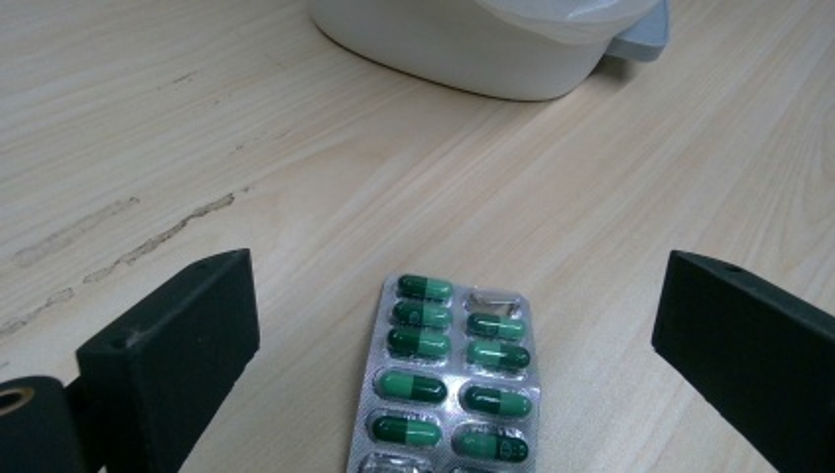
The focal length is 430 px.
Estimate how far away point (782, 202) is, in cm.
22.1
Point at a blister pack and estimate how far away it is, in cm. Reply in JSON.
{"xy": [448, 385], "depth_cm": 14.0}
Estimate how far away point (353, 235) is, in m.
0.179
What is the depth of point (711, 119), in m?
0.252
